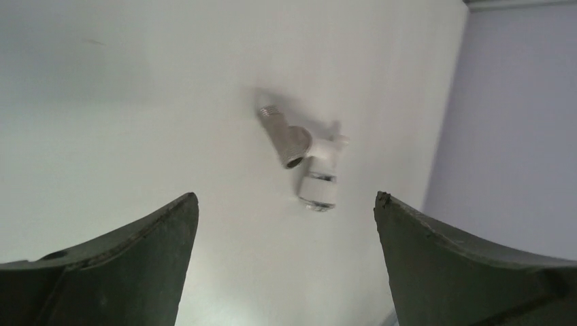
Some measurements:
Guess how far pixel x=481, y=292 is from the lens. 2.6 inches.
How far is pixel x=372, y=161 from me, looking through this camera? 16.4 inches.
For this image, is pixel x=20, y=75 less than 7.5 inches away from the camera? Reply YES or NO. YES.
